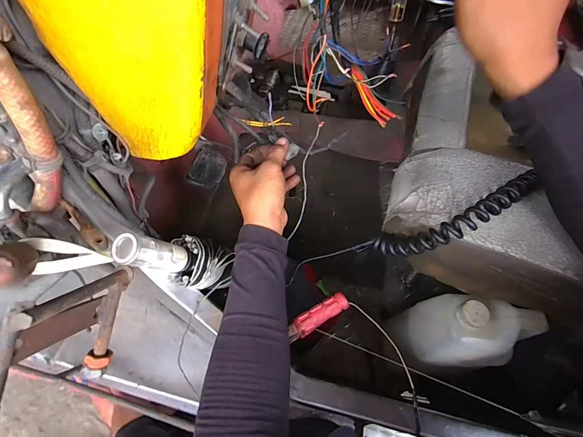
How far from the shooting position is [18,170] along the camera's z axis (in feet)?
0.80

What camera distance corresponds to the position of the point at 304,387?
0.35 meters

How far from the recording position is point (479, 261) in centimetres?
33.9

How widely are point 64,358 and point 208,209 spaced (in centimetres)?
41.0

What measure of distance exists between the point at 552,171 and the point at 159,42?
320 millimetres

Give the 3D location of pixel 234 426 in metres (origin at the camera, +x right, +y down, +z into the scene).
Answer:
(-0.049, 0.179, 0.264)

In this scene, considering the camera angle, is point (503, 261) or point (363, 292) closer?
point (503, 261)

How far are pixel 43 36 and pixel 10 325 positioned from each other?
23.3cm

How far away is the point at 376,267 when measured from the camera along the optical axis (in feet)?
2.22

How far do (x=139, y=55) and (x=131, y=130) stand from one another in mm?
87

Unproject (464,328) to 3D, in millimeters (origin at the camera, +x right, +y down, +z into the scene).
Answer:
(211, 134, 373)

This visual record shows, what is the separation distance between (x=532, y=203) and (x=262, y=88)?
0.84 metres

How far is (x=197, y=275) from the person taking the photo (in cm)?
37.9

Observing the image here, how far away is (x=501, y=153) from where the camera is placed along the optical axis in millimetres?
380

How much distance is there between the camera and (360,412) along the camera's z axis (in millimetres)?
340

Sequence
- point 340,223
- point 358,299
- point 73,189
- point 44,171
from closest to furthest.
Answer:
point 44,171 → point 73,189 → point 358,299 → point 340,223

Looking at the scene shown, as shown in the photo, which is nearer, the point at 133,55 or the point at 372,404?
the point at 133,55

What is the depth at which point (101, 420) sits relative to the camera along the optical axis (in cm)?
100.2

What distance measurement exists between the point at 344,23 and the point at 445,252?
4.581ft

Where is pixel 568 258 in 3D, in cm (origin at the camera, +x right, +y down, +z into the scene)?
(28.8, 4.1, 32.0)

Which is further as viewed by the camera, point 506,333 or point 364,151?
point 364,151

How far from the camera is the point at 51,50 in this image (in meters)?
0.23

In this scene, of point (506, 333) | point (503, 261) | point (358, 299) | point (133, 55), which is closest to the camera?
point (133, 55)
